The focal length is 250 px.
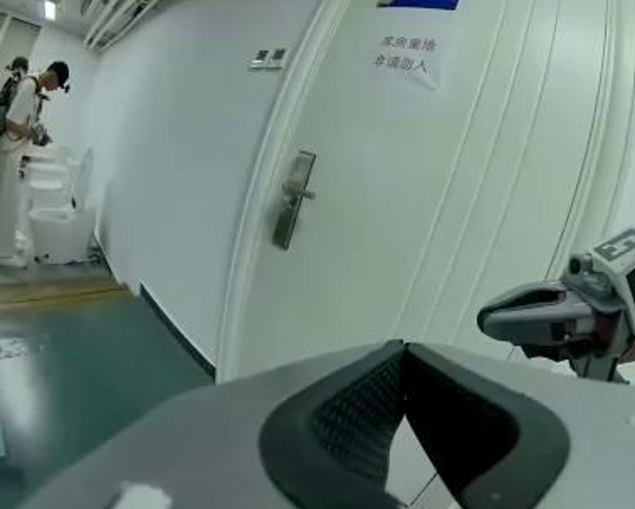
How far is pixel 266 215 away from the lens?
93.6 centimetres

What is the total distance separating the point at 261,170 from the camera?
0.92 metres

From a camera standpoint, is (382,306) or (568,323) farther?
(382,306)

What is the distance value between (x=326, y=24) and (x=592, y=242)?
1.13 meters

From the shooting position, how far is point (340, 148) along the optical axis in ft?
2.45

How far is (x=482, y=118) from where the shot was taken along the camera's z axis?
496mm

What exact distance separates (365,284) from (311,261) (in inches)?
7.82

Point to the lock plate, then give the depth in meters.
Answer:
(293, 199), 0.851 meters

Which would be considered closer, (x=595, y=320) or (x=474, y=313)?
(x=595, y=320)

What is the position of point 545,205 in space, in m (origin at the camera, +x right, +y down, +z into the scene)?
(0.532, -0.106, 0.433)

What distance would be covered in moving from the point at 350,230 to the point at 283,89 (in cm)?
58.5

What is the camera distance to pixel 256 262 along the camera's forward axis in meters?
0.99

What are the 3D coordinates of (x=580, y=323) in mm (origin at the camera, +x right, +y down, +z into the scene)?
(216, 71, 140)

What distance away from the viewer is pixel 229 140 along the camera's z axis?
3.447 ft

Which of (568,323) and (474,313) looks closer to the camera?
(568,323)

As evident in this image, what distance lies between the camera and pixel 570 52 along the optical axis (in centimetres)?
31.9

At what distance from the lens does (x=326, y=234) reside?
796mm

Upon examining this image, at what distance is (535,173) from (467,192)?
0.18 meters
